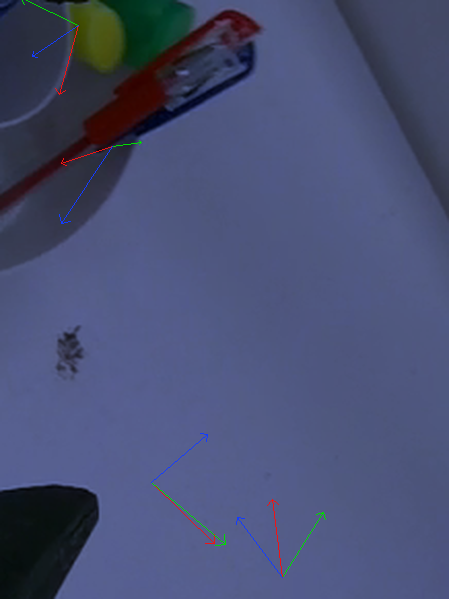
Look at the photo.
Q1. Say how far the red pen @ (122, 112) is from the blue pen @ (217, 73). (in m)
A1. 0.034 metres

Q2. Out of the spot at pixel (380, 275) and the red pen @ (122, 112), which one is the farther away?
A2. the spot at pixel (380, 275)

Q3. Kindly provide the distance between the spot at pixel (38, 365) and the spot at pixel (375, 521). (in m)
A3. 0.245 metres

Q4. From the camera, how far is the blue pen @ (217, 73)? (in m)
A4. 0.264 metres

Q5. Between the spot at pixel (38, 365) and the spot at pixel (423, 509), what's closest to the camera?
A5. the spot at pixel (38, 365)

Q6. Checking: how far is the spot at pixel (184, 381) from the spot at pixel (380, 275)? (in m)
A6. 0.155 metres

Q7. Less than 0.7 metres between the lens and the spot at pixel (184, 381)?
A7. yes

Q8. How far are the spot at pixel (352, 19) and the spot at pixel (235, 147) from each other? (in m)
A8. 0.124 metres

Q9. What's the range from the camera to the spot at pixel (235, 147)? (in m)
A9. 0.425 metres

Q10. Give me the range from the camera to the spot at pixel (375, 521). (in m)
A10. 0.495 metres

